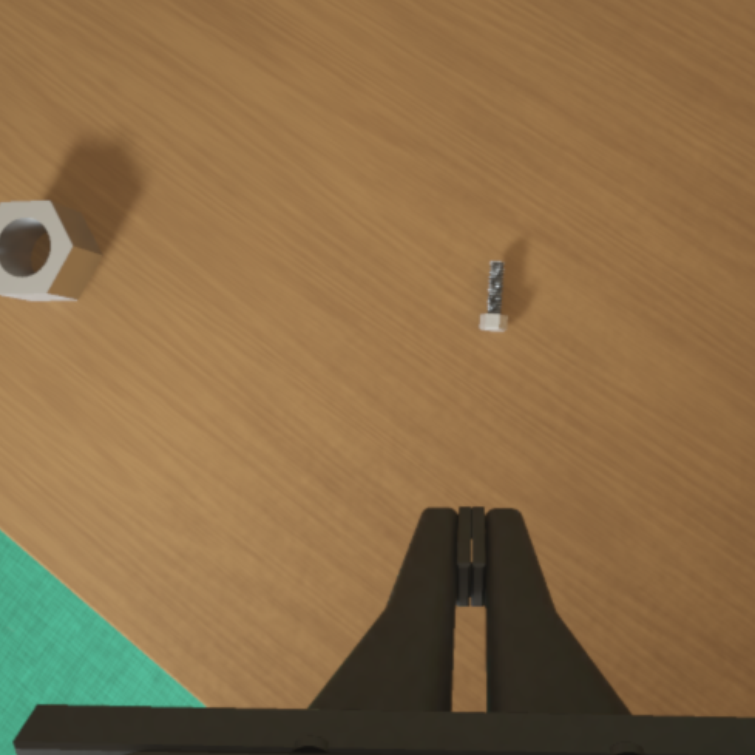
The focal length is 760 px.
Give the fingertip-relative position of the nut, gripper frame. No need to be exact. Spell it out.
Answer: Left by sixteen centimetres, then up by one centimetre, then forward by fifteen centimetres.
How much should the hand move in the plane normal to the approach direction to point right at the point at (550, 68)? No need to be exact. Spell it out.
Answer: Right by two centimetres, then up by seven centimetres.
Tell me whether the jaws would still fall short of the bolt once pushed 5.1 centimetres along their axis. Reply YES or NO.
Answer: YES.
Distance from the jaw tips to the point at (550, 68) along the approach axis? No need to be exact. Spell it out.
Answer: Sixteen centimetres.
